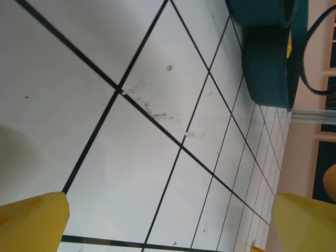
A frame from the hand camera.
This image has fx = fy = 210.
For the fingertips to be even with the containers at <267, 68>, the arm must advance 25 cm.
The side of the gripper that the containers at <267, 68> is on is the right.
